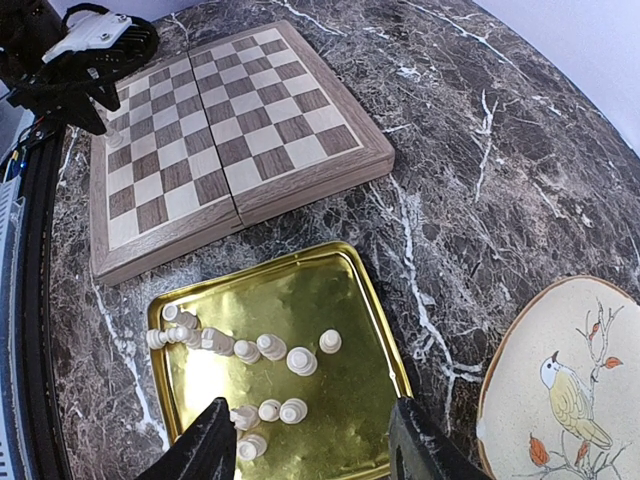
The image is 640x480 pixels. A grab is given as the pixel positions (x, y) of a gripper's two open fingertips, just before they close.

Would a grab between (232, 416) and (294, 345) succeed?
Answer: No

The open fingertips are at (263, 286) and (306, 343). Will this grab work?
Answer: No

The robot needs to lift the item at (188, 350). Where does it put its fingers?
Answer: [[188, 294], [250, 380]]

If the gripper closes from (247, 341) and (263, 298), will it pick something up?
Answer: No

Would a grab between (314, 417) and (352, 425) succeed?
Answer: No

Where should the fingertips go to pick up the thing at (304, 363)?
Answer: [[296, 345], [318, 387]]

